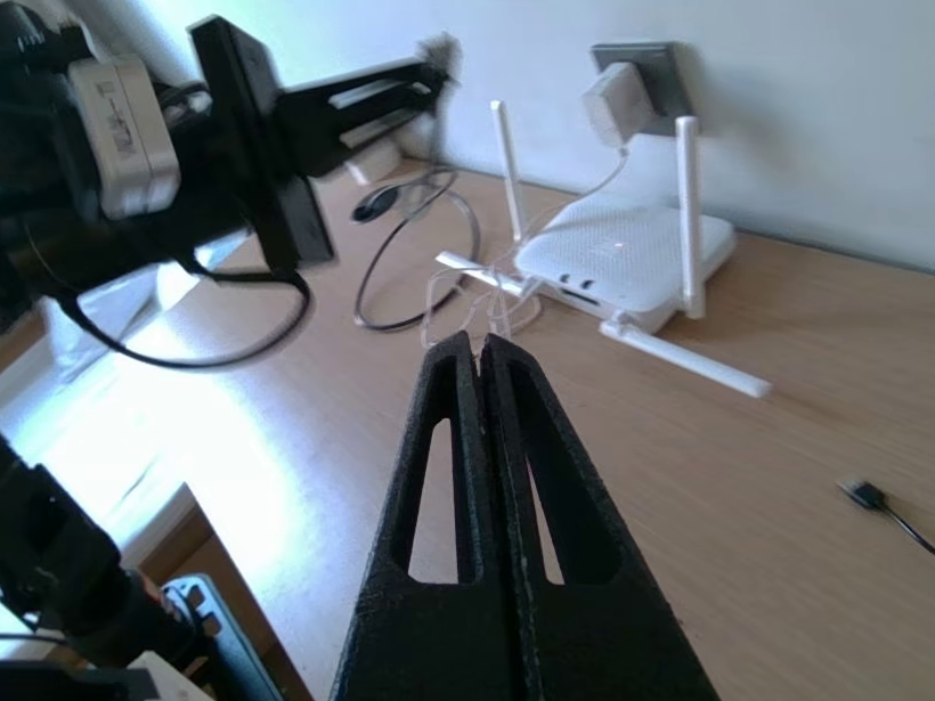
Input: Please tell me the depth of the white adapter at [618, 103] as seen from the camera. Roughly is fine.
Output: 63 centimetres
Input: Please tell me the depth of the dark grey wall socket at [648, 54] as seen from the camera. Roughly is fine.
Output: 60 centimetres
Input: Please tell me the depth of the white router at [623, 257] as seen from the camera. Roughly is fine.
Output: 68 centimetres
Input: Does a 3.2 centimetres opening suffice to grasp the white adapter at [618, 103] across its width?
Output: No
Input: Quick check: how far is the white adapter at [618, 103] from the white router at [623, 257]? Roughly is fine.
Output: 13 centimetres
